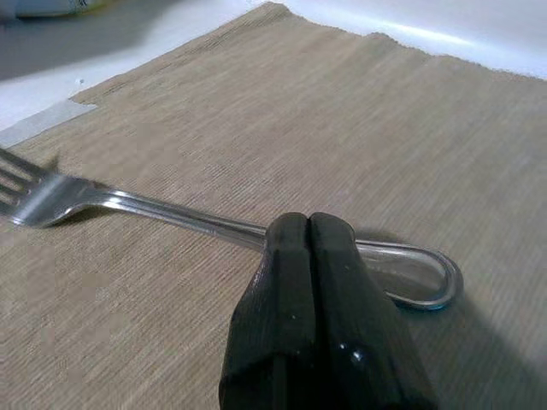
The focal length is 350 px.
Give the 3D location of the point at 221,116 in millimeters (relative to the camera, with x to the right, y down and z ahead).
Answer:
(-26, -43, 165)

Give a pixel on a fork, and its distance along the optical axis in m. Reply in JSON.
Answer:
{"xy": [172, 214], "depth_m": 0.125}

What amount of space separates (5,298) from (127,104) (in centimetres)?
10.9

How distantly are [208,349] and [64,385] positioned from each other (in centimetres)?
3.9

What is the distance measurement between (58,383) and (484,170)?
0.506 feet

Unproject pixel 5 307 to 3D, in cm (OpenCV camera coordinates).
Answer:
(-8.6, 3.2, 10.9)

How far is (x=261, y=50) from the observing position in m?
0.204

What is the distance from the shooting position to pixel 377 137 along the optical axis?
14.5cm

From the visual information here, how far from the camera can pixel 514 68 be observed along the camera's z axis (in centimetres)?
16.9

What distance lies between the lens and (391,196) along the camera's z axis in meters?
0.124

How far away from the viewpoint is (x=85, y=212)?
132 mm

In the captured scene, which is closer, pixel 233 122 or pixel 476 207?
pixel 476 207

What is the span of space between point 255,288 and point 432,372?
2.01 inches

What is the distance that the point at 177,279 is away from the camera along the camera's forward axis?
0.110 metres

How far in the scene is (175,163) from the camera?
14.6 cm

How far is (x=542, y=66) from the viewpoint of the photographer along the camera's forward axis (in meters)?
0.163

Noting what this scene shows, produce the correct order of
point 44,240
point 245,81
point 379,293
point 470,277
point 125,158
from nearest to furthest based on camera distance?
point 379,293
point 470,277
point 44,240
point 125,158
point 245,81

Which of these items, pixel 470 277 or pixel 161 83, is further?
pixel 161 83
